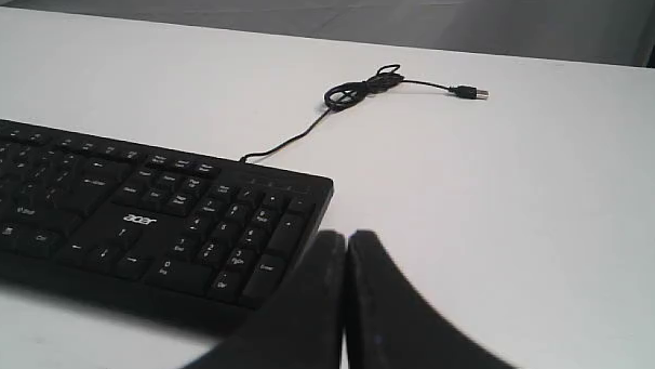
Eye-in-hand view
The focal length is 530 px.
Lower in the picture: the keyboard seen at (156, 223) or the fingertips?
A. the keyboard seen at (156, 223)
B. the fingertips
B.

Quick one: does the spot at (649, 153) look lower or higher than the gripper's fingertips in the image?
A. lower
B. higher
B.

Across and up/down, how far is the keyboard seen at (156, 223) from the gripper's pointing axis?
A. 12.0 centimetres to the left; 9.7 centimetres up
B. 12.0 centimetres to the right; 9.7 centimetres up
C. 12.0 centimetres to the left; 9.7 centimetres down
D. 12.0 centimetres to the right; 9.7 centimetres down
C.

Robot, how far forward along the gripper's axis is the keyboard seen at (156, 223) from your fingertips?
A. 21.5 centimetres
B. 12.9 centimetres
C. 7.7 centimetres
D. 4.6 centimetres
A.

